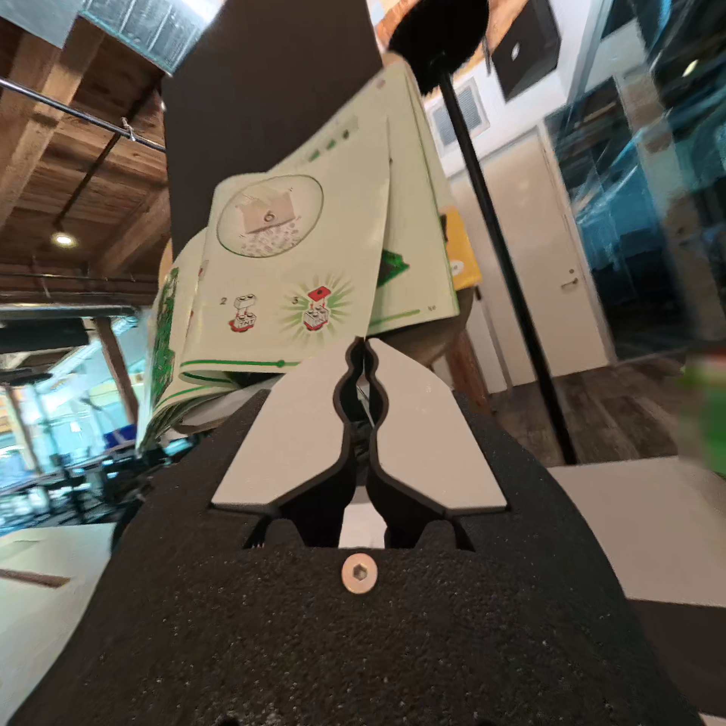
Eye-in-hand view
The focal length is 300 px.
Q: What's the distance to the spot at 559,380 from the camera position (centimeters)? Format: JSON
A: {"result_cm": 309.4}
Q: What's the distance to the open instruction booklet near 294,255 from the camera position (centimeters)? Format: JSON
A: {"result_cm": 19.8}
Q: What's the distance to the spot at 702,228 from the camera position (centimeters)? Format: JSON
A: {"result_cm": 255.5}
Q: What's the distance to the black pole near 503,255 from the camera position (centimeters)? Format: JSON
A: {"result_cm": 116.7}
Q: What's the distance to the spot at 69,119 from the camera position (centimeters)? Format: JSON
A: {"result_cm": 244.0}
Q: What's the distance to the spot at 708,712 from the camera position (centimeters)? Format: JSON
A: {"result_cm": 11.2}
